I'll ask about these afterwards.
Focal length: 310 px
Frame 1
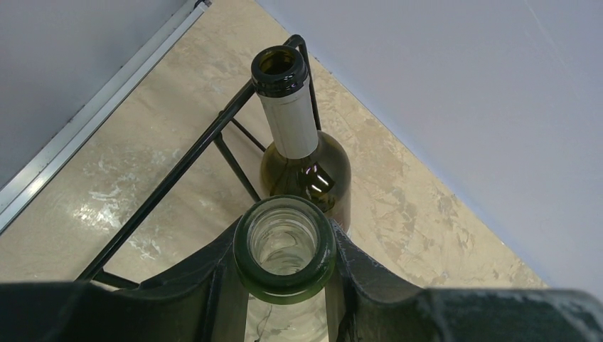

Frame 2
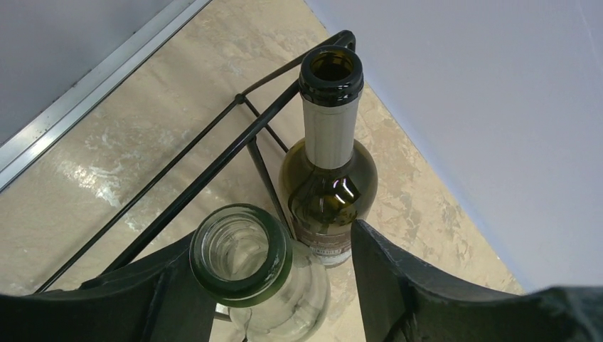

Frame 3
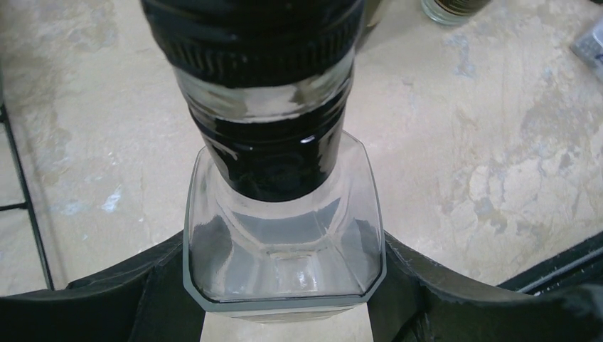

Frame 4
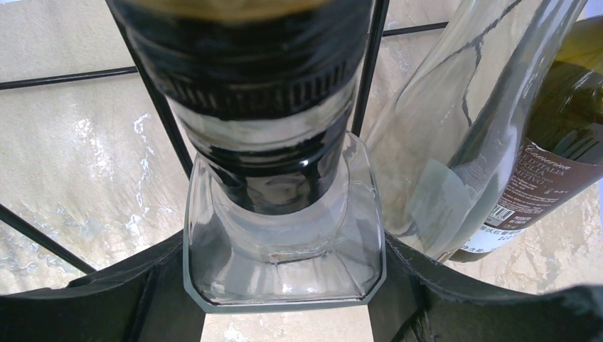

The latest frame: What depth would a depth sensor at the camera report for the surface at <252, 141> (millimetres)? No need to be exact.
71mm from the camera.
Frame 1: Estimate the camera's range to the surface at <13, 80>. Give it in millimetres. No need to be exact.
Somewhere near 235mm.
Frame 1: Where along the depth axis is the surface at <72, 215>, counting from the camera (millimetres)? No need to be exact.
I'd say 295mm.
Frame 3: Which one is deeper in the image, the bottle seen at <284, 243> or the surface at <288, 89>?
The bottle seen at <284, 243> is farther.
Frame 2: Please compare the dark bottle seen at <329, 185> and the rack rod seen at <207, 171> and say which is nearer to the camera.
the rack rod
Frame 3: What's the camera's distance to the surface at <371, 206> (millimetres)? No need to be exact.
Approximately 113mm.
